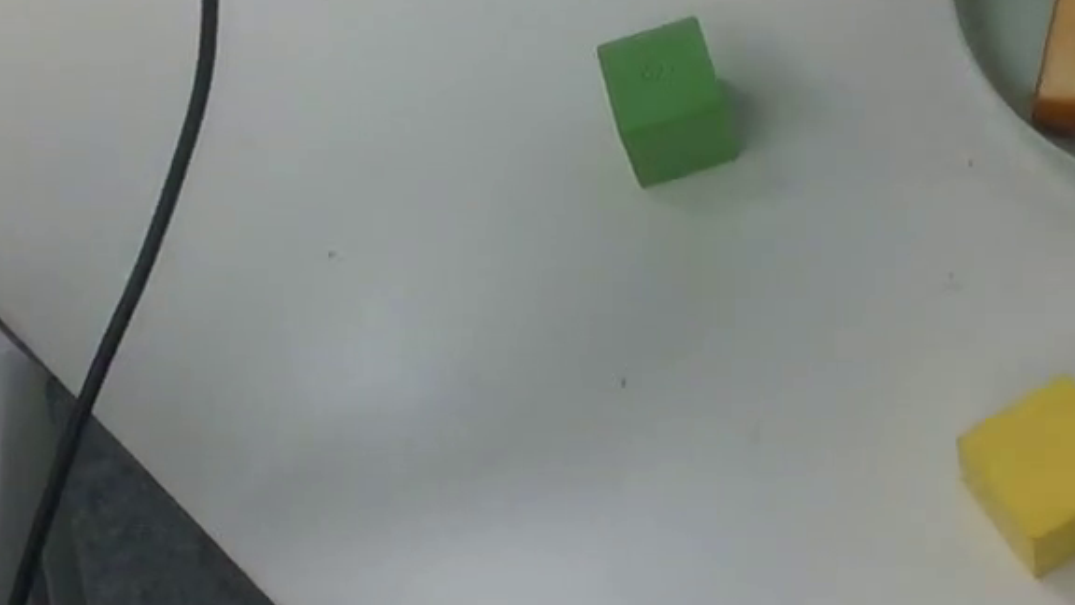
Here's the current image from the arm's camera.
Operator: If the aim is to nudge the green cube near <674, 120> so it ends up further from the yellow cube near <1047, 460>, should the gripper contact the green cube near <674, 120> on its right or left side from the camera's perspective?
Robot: right
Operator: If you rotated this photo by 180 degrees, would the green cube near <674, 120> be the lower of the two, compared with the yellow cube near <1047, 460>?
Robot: yes
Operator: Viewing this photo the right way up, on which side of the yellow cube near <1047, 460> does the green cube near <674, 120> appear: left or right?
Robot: left
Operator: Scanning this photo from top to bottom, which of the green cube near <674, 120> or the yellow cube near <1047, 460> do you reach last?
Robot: the yellow cube
